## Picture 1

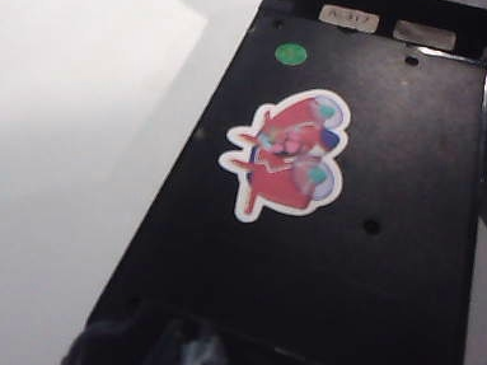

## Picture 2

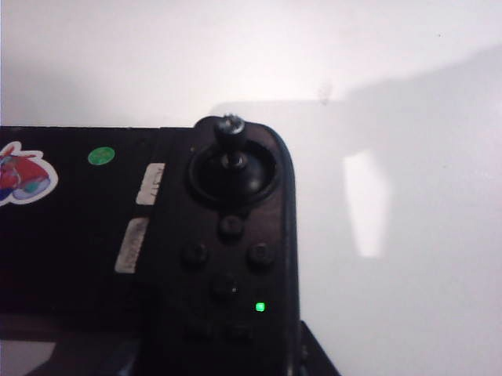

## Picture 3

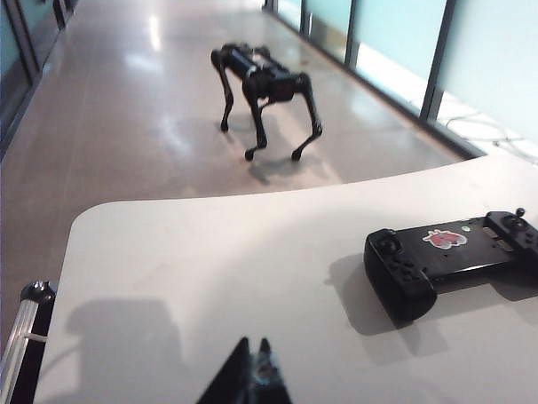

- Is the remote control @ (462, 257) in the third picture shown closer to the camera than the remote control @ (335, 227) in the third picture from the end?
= no
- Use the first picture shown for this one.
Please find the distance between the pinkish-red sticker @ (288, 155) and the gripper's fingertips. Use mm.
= 74
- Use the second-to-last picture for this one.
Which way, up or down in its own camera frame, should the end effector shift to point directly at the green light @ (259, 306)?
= up
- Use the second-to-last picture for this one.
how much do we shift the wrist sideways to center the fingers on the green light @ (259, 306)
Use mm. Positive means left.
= -10
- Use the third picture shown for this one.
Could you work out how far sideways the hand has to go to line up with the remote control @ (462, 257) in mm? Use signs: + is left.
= -198
